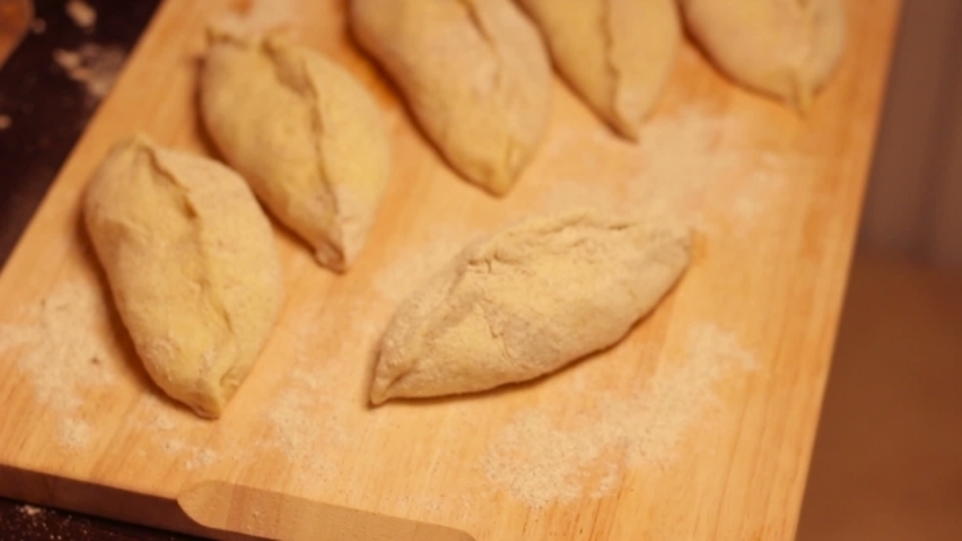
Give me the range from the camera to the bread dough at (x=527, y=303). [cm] 55.5cm
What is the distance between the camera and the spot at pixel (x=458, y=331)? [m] 0.552m
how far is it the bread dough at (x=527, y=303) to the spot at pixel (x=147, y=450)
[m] 0.140m
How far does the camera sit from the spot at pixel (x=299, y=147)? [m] 0.604m
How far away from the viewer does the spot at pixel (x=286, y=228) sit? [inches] 24.2in
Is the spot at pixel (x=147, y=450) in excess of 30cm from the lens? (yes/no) yes
